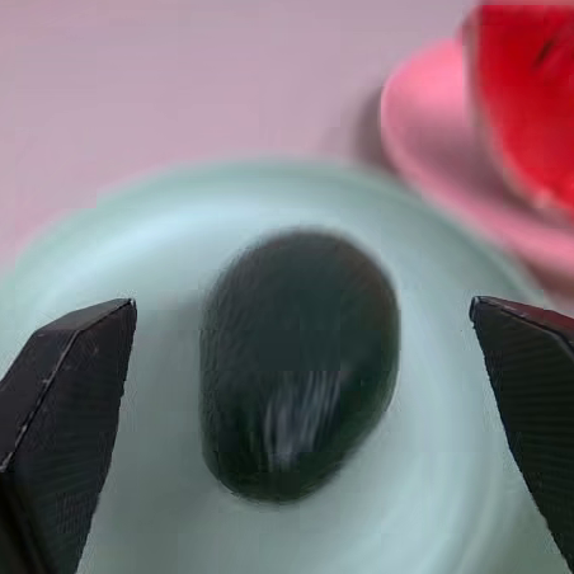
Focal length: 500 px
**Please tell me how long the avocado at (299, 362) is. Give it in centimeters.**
Approx. 7.3 cm.

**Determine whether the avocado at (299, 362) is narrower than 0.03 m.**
No.

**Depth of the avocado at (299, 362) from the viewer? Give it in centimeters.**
Approx. 11.6 cm.

